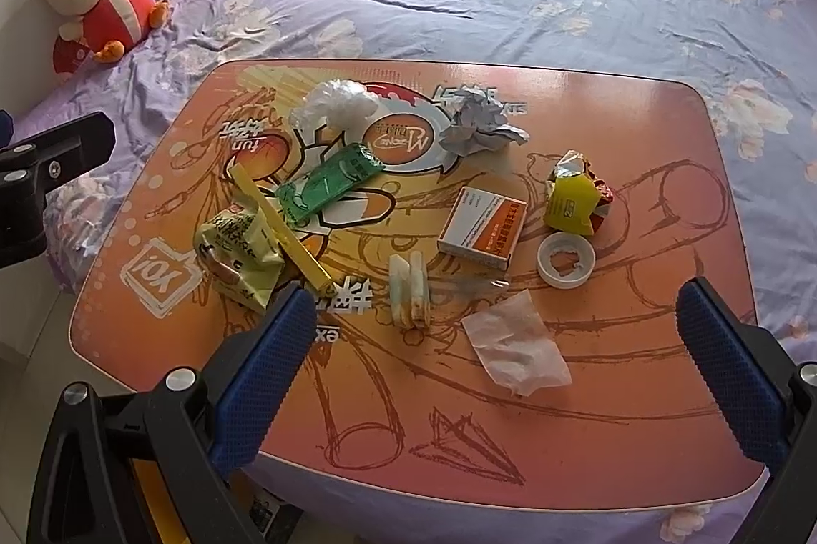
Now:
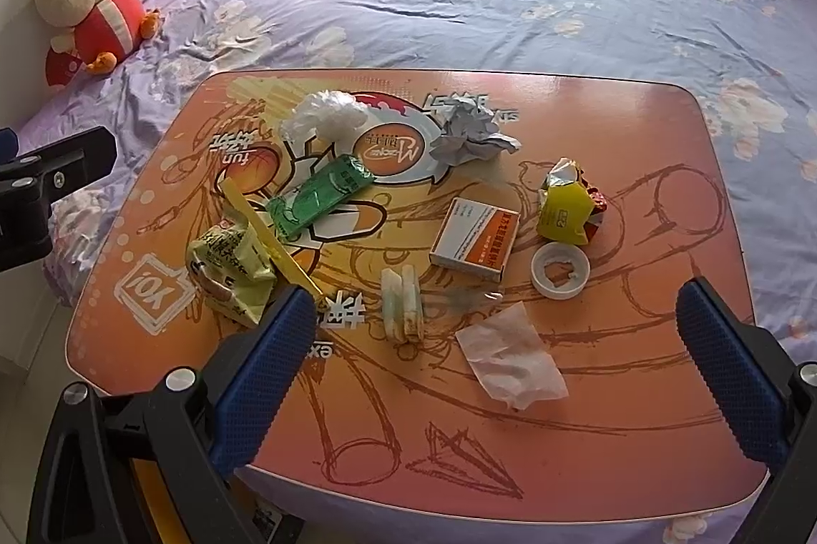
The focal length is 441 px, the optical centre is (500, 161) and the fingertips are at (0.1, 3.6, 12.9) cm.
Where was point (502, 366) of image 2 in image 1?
[507, 353]
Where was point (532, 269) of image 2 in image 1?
[538, 258]
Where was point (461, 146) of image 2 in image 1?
[470, 136]
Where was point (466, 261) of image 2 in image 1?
[474, 248]
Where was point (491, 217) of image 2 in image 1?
[499, 206]
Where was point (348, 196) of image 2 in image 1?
[357, 184]
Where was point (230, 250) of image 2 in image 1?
[239, 234]
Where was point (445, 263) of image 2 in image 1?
[452, 250]
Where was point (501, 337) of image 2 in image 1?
[507, 324]
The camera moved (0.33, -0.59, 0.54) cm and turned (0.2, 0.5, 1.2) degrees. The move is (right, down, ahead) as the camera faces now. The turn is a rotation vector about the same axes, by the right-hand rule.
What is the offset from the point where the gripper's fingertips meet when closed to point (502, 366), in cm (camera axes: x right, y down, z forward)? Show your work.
In image 1: (507, 353)
Lens distortion: too large to triangulate
Depth by eye ≈ 24.9 cm
Right of the camera ≈ 0.2 cm
Down from the camera ≈ 12.5 cm
Offset = (right, down, depth) - fingertips = (0.2, 12.5, 24.9) - (0.1, 3.6, 12.9) = (0.1, 8.9, 12.0) cm
Would closing now pinch that exact spot? no
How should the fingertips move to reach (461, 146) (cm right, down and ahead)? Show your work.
In image 1: (470, 136)
Lens distortion: small
With the camera's turn undone = (470, 136) rotated by (-0.2, -0.5, -1.2) degrees = (466, 138)
Disparity in y = 138 - 146 = -8 px, too small to triangulate
Depth by eye ≈ 34.7 cm
Right of the camera = (x - centre x) · depth / focal length = (461 - 500) · 34.7 / 441 = -3.1 cm
Down from the camera = (y - centre y) · depth / focal length = (146 - 161) · 34.7 / 441 = -1.2 cm
Offset = (right, down, depth) - fingertips = (-3.1, -1.2, 34.7) - (0.1, 3.6, 12.9) = (-3.2, -4.8, 21.8) cm
Would closing now pinch that exact spot? no
